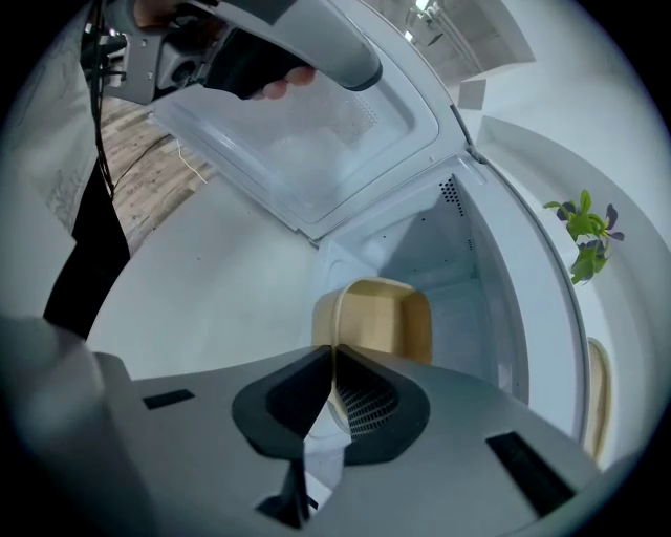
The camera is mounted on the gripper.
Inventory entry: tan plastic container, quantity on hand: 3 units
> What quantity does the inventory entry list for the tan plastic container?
The inventory entry lists 3 units.
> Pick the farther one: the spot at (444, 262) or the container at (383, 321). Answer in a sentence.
Of the spot at (444, 262) and the container at (383, 321), the one farther from the camera is the spot at (444, 262).
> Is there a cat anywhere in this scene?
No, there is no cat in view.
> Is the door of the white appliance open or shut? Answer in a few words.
It is wide open.
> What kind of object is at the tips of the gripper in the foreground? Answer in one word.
Container
